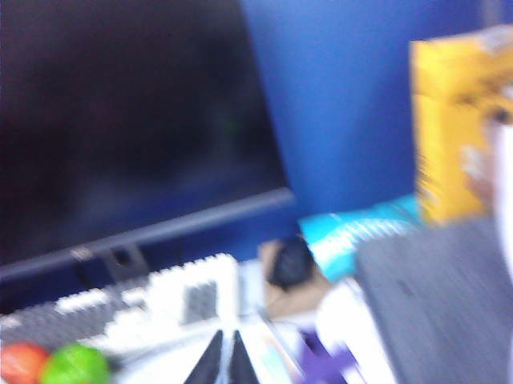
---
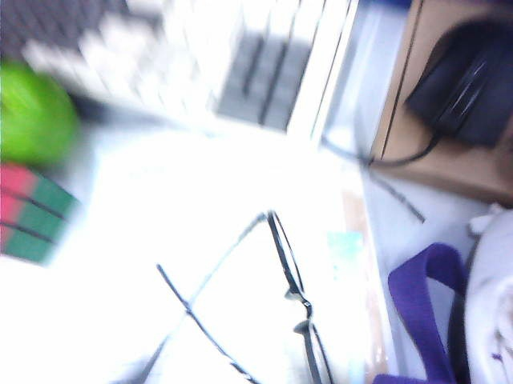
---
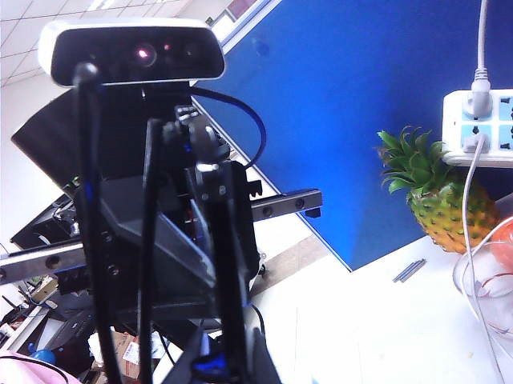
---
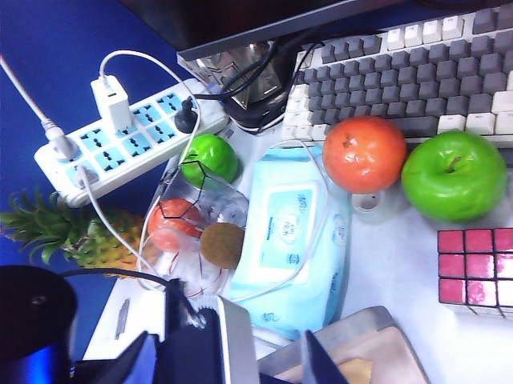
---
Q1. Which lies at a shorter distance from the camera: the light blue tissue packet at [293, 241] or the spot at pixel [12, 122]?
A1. light blue tissue packet at [293, 241]

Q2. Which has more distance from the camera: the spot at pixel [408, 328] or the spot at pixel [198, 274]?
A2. spot at pixel [198, 274]

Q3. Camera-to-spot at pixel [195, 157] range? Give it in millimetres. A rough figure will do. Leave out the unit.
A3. 512

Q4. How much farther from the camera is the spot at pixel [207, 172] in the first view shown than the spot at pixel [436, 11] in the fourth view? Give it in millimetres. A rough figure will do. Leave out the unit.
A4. 84

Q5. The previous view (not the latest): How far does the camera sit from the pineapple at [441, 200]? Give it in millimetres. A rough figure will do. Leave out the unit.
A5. 493

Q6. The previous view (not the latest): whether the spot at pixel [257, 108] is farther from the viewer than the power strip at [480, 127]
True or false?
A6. true

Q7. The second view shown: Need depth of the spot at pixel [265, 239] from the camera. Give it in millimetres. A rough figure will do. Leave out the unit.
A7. 265

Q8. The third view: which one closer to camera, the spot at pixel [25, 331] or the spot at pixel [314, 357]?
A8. spot at pixel [314, 357]

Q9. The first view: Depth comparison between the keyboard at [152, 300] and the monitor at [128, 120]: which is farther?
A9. keyboard

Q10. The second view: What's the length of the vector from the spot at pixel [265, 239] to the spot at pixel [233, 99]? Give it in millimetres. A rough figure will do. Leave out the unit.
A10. 108

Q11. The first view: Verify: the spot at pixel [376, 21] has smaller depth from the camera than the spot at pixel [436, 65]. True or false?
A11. false

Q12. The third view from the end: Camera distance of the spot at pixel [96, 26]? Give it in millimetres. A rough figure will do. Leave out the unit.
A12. 297

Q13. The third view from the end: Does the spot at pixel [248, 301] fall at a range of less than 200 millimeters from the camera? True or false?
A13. false

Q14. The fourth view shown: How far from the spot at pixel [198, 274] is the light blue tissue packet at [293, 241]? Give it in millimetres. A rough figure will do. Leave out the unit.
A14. 138

